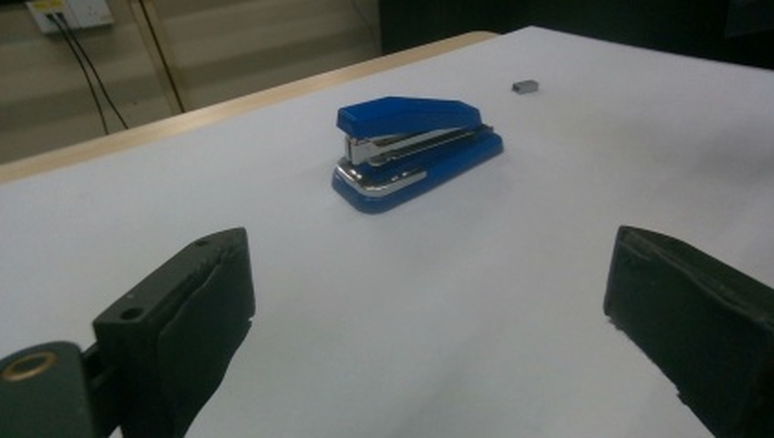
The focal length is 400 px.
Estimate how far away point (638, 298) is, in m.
0.079
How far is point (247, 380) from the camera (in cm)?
17.1
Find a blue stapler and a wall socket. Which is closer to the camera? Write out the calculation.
Blue stapler: at (417, 141), depth ≈ 27.7 cm
Wall socket: at (92, 19), depth ≈ 109.7 cm
Depths: 27.7 < 109.7
Closer: blue stapler
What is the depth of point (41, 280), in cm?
22.3
